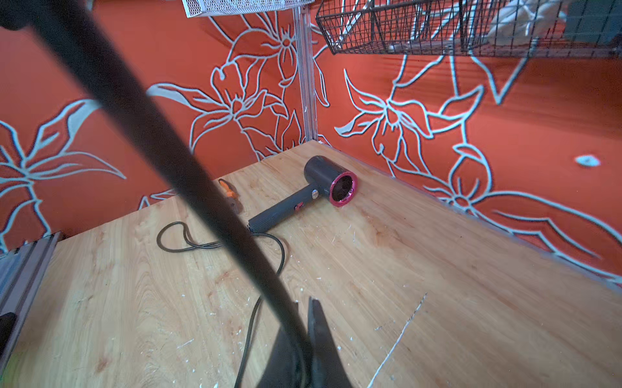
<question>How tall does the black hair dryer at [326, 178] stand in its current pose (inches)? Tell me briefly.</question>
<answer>I'd say 2.8 inches.</answer>
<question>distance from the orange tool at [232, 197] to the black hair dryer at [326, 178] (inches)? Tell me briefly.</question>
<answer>About 9.2 inches, straight-line.</answer>
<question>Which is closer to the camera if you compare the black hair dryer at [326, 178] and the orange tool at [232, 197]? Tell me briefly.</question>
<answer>The black hair dryer is in front.</answer>
